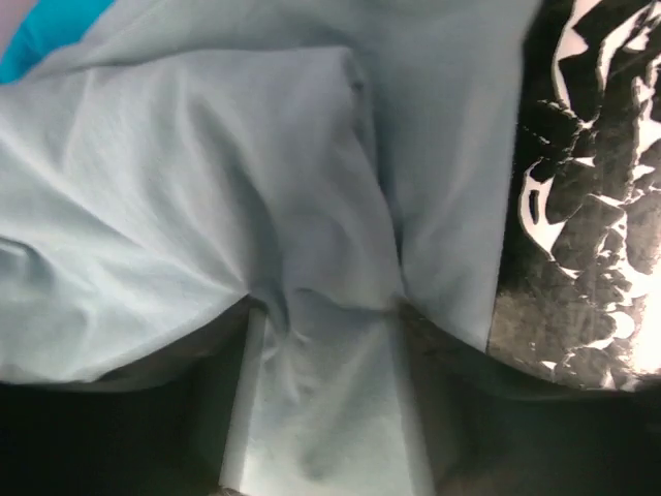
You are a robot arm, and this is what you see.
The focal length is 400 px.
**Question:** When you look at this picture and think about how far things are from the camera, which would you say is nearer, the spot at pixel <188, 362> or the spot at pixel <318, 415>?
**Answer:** Comparing the spot at pixel <188, 362> and the spot at pixel <318, 415>, the smaller distance from the camera belongs to the spot at pixel <188, 362>.

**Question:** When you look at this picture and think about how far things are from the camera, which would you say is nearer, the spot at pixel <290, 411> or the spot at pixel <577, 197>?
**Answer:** Comparing the spot at pixel <290, 411> and the spot at pixel <577, 197>, the smaller distance from the camera belongs to the spot at pixel <577, 197>.

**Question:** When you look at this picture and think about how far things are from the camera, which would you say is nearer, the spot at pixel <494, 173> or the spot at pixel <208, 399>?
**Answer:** Comparing the spot at pixel <494, 173> and the spot at pixel <208, 399>, the smaller distance from the camera belongs to the spot at pixel <208, 399>.

